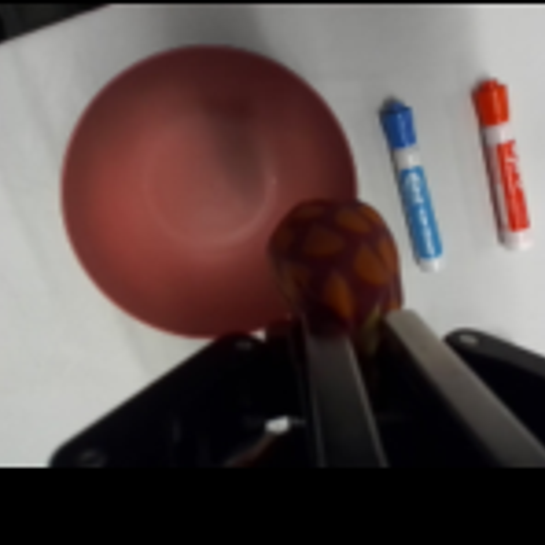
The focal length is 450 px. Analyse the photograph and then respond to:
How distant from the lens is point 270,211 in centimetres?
32.0

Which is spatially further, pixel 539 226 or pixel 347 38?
pixel 539 226

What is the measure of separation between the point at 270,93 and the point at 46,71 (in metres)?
0.15

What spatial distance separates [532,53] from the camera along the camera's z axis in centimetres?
30.3

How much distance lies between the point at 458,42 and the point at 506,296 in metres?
0.19

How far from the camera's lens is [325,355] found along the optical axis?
0.10m

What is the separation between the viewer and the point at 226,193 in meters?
0.31

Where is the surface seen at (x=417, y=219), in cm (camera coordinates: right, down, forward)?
(10.1, -3.8, 31.8)

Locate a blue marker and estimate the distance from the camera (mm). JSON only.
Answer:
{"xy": [410, 182], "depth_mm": 310}

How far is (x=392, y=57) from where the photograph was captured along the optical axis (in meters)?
0.29

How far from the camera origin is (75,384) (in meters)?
0.35

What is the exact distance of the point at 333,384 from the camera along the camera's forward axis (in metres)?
0.09

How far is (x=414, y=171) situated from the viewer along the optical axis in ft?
1.01

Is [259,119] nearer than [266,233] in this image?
Yes

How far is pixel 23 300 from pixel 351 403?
312 mm

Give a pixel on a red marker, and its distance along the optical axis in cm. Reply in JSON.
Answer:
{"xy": [502, 160], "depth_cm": 31.2}

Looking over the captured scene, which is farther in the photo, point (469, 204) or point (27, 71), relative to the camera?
point (469, 204)

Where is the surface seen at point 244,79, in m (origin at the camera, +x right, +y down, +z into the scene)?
(-0.016, -0.115, 0.256)

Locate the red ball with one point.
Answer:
(336, 263)

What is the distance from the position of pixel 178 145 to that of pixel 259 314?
0.13 m
